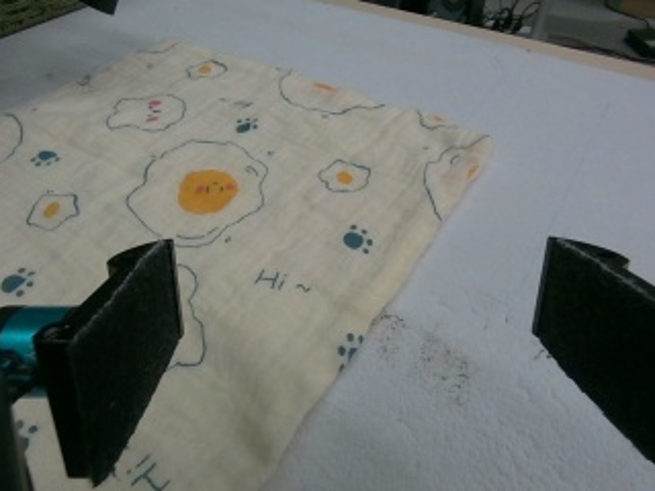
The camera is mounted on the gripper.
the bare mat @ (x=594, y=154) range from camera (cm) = 26.3
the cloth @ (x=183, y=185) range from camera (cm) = 24.4
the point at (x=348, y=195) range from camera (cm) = 23.8
